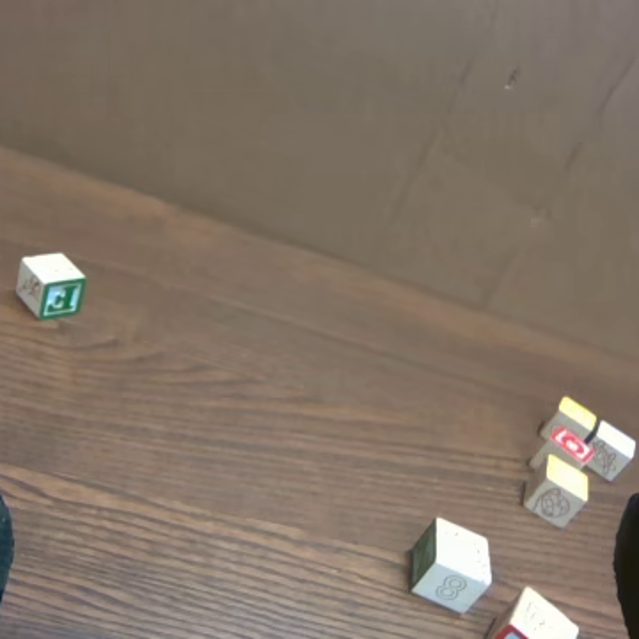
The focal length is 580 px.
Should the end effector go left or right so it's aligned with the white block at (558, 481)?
right

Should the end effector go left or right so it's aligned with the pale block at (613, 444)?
right

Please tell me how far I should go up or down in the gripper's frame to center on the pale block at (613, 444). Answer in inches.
8.5 inches down

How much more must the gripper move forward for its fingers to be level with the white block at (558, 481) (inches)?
8.9 inches

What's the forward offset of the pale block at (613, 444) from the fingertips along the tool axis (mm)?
294 millimeters

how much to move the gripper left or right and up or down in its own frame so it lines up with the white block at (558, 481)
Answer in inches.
6.6 inches to the right; 7.6 inches down

